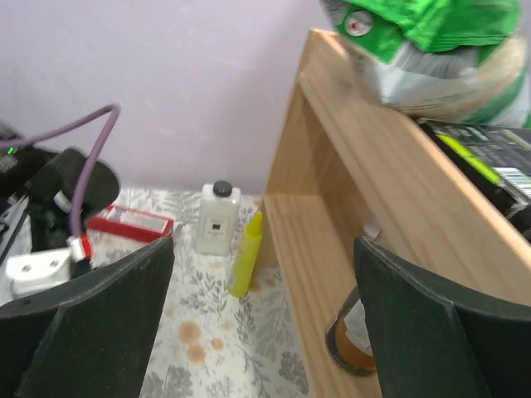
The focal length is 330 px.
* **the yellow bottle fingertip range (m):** 0.424
